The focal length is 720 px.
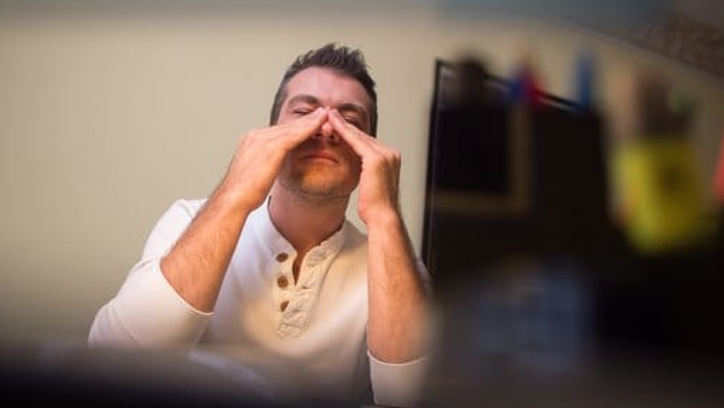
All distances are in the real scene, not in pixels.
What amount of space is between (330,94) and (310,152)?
0.19ft

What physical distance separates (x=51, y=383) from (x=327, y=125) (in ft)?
1.14

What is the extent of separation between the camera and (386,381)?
0.63 metres

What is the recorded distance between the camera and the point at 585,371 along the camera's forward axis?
24.0 inches

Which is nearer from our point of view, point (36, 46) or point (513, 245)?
point (513, 245)

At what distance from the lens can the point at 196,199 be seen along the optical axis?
67 cm

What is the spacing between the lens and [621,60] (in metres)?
0.65

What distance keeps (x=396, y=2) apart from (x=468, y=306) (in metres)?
0.30

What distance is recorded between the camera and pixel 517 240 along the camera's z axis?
0.62 m

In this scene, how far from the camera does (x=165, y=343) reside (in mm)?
648

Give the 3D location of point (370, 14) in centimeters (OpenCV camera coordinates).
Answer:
(1, -18, 68)

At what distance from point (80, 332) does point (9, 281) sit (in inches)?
4.2

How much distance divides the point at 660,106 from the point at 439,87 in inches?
7.6

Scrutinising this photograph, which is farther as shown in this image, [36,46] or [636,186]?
[36,46]

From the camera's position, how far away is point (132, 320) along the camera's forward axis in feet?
2.15

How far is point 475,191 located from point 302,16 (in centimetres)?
24

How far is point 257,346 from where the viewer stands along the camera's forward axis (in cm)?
65

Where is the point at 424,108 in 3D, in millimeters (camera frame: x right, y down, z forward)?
(56, -87, 653)

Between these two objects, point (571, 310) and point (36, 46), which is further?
point (36, 46)

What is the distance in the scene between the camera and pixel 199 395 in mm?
634

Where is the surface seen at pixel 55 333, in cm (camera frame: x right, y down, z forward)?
(-29, 12, 67)
